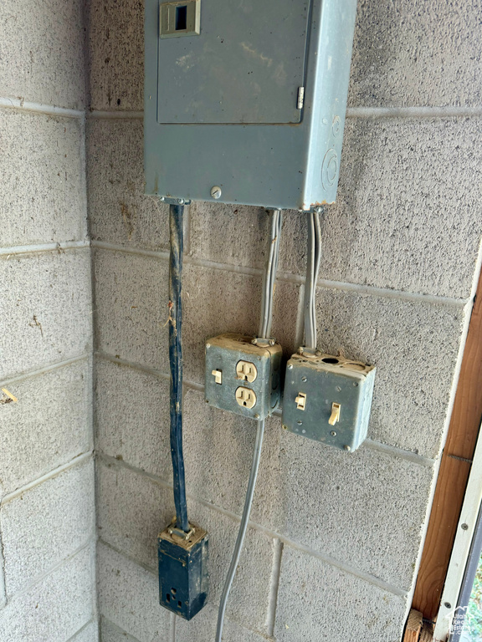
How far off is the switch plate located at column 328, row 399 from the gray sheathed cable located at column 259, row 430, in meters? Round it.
0.13 meters

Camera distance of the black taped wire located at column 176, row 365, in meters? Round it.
0.96 meters

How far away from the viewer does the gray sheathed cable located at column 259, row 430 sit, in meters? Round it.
0.92 meters

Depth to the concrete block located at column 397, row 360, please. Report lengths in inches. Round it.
33 inches

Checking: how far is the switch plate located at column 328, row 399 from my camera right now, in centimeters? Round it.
83 centimeters

